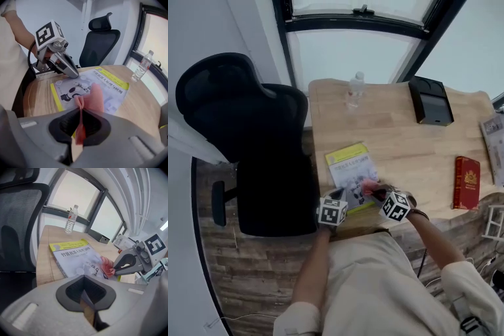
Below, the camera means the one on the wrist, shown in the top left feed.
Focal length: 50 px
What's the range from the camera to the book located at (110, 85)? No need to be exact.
Maybe 17cm.

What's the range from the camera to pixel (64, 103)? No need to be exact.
Maybe 12cm.

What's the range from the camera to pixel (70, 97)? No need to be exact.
Maybe 13cm.

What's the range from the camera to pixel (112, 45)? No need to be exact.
Maybe 26cm.

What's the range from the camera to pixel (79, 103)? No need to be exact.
Maybe 12cm.

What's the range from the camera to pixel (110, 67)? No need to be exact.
Maybe 33cm.

